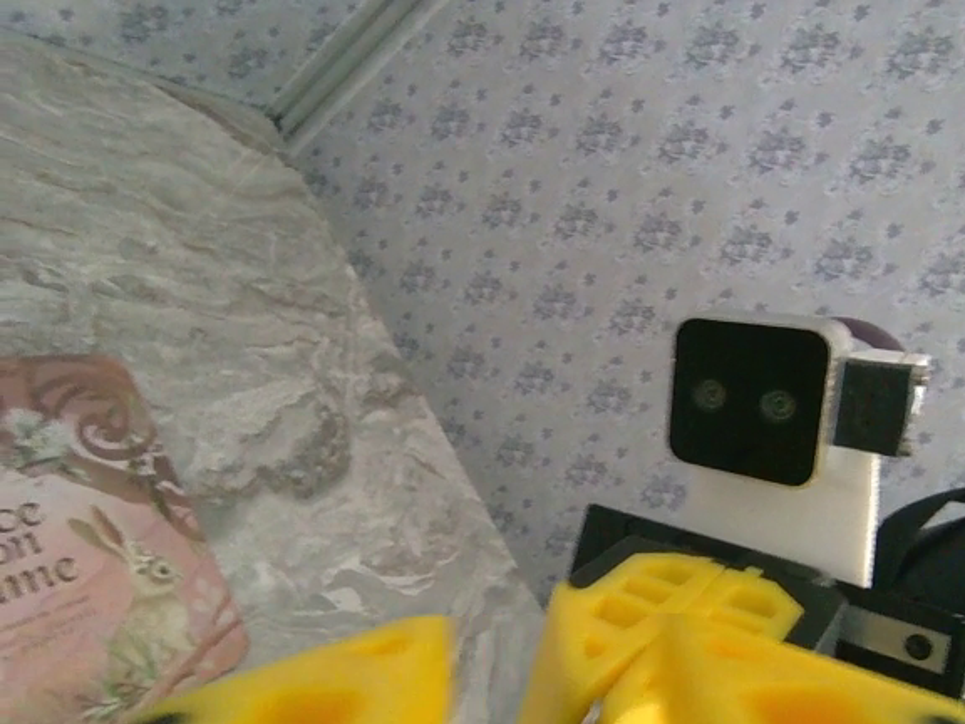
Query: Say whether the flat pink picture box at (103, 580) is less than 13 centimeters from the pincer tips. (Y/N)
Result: N
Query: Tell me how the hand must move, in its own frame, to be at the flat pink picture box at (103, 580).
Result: left 20.0 centimeters, down 12.5 centimeters, forward 15.7 centimeters
